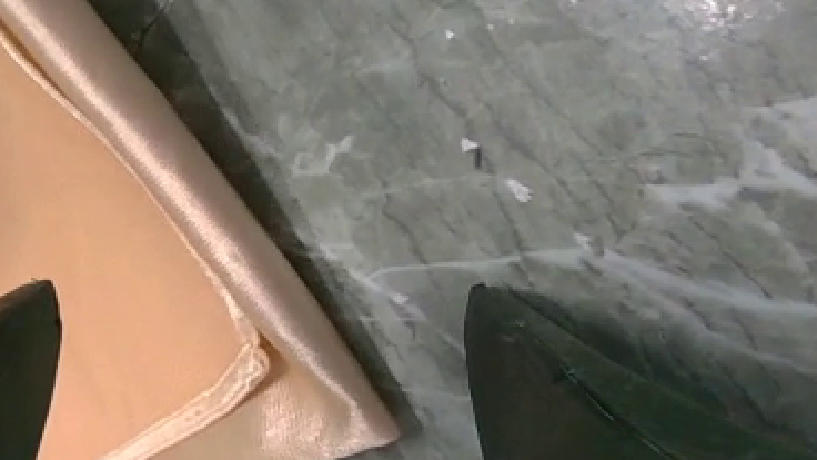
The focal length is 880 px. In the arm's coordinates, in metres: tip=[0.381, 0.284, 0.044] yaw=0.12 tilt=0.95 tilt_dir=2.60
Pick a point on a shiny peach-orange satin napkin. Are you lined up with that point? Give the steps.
Shiny peach-orange satin napkin: at (23, 150)
Going straight down, the gripper lands at: (380, 260)
Offset right in the picture ≈ -0.138 m
Offset up in the picture ≈ -0.007 m, after correcting for the viewing angle (in raw pixels, the point is above the landing spot)
Picture right, in the arm's axes = (cos(yaw), sin(yaw)) = (cos(0.12), sin(0.12)) = (0.993, 0.120)
Picture up, in the arm's axes = (-sin(yaw), cos(yaw)) = (-0.120, 0.993)
Move = offset right * picture right + offset up * picture up = -0.138 * (0.993, 0.120) + (-0.007) * (-0.120, 0.993) = (-0.136, -0.024) m
Target = tip + move = (0.381, 0.284) + (-0.136, -0.024) = (0.245, 0.260) m
Length of the move = sqrt((-0.136)^2 + (-0.024)^2) = 0.138 m
Lined up (within 0.02 m)? 0.138 >= 0.02, so no
